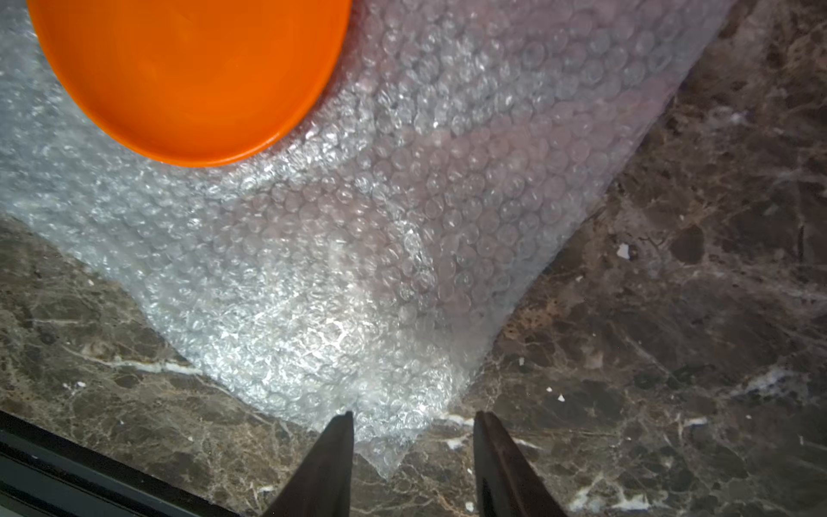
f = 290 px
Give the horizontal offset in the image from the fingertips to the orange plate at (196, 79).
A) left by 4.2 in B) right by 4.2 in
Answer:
A)
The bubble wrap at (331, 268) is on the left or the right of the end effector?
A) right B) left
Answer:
B)
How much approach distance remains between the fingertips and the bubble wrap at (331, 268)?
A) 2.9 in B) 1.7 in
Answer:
A)
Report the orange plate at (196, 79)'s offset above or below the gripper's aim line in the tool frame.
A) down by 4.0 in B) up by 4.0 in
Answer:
B)
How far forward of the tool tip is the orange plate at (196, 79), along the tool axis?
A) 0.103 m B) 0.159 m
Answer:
A)
